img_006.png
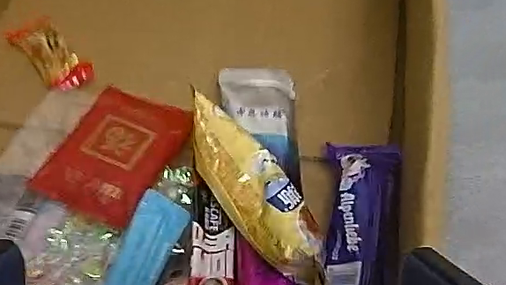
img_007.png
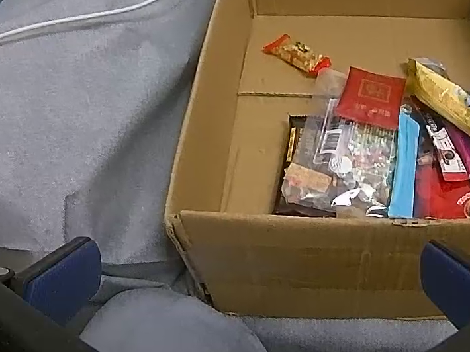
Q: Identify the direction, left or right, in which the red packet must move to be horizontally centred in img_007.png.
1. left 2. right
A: 1.
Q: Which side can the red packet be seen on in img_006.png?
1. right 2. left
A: 2.
